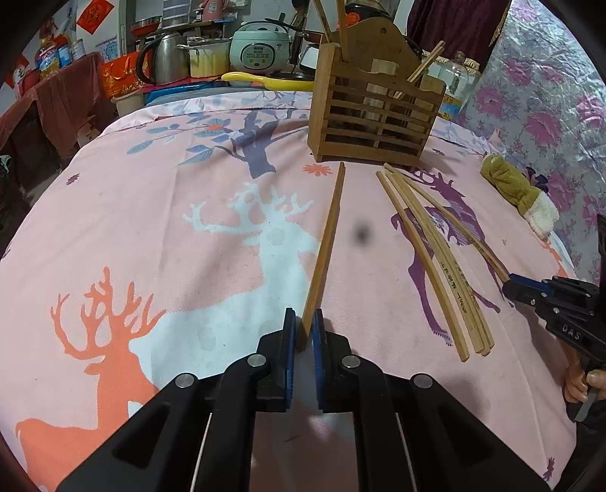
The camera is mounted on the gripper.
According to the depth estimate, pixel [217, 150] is 22.3 cm from the camera.
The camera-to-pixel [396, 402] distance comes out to 6.2 cm.
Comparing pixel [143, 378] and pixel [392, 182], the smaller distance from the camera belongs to pixel [143, 378].
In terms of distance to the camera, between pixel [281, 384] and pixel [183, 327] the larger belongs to pixel [183, 327].
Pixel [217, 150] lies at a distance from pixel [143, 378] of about 22.6 cm.
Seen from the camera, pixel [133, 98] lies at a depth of 55.7 cm.
